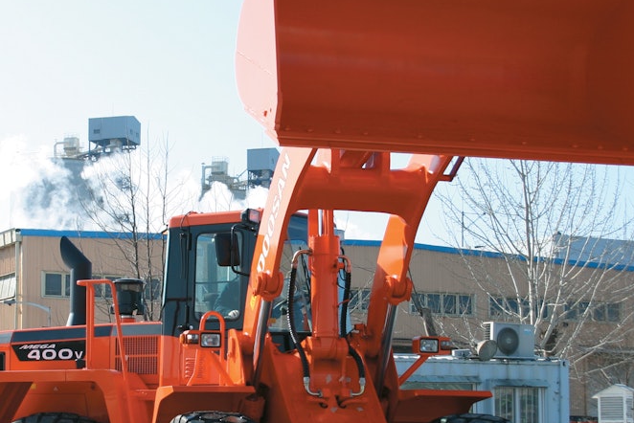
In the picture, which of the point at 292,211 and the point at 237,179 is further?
the point at 237,179

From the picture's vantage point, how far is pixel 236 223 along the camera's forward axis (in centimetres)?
918

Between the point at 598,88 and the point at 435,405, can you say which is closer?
the point at 598,88

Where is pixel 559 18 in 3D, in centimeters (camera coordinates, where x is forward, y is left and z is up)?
(729, -156, 124)

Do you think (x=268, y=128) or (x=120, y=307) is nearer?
(x=268, y=128)

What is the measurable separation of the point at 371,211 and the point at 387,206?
0.12 m

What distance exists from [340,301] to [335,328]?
1.72 feet

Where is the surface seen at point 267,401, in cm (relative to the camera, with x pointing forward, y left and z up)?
(787, 36, -138)

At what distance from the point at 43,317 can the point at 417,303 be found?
3023 centimetres

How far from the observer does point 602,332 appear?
127 ft

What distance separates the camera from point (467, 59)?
716 centimetres

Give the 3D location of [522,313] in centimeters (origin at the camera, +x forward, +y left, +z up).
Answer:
(2571, -474, -238)

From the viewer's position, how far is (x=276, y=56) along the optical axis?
6525 millimetres

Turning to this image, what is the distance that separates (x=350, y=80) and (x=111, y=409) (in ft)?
10.4

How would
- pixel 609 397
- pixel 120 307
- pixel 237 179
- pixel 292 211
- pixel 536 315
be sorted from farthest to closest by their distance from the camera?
pixel 237 179 > pixel 609 397 > pixel 536 315 > pixel 120 307 > pixel 292 211

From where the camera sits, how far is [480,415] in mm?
8191

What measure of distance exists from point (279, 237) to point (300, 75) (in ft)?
4.71

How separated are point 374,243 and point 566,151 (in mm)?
34205

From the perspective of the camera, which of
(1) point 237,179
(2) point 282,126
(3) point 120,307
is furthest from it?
(1) point 237,179

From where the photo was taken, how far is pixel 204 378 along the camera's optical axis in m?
8.40

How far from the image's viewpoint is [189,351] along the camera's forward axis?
28.7ft

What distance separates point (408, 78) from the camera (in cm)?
702

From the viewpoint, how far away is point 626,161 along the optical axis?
6856mm
